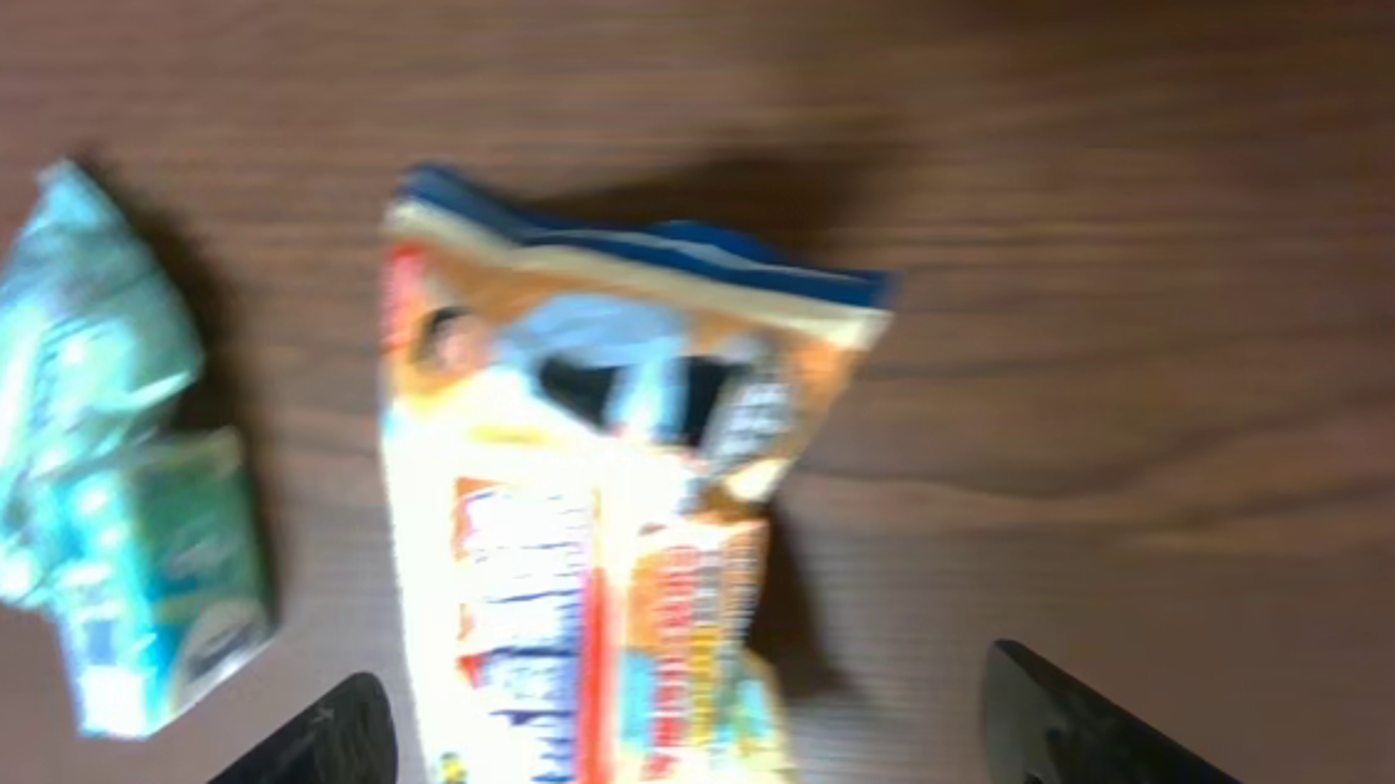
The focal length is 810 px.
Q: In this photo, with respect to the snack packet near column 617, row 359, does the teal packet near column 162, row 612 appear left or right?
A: left
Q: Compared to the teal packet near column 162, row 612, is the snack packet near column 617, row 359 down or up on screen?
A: up
